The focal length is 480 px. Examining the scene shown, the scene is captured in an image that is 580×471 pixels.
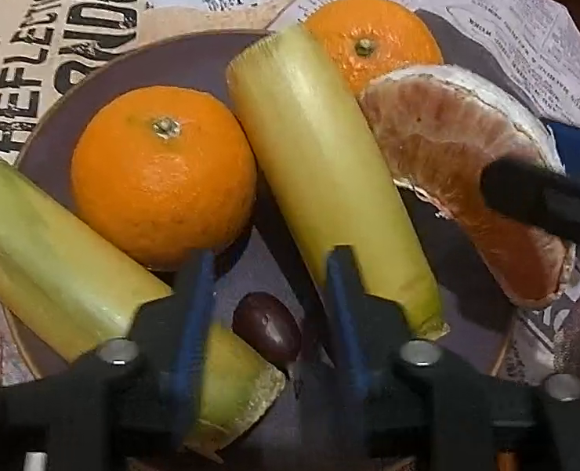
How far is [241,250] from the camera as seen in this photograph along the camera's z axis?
0.584 feet

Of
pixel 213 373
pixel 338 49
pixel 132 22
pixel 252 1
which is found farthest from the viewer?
pixel 252 1

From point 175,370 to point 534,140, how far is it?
0.415 feet

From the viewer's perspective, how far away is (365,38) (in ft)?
0.540

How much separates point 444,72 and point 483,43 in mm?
154

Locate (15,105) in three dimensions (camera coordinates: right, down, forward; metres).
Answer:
(-0.121, -0.052, 0.182)

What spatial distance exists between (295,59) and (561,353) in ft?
0.521

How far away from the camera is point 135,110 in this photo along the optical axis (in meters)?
0.143

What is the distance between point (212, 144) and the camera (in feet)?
0.472

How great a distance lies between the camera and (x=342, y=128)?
0.144 metres

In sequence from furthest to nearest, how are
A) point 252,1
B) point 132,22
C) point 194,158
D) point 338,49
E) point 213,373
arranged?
1. point 252,1
2. point 132,22
3. point 338,49
4. point 194,158
5. point 213,373

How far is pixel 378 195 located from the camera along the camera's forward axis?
0.144 m

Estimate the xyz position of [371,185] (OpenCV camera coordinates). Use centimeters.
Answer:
(2.5, -1.5, 14.4)

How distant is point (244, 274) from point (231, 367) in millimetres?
56

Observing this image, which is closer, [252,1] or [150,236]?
[150,236]

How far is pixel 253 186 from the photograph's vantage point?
0.504 feet

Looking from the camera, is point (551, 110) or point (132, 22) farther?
point (551, 110)

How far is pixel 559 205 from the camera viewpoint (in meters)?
0.117

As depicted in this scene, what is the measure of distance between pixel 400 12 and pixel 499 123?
65 millimetres

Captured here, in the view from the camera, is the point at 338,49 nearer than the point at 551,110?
Yes

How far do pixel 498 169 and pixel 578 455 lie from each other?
3.66 inches

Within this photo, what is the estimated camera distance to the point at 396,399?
7.5 centimetres

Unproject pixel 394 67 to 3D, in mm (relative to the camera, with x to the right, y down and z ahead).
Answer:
(38, -60, 164)
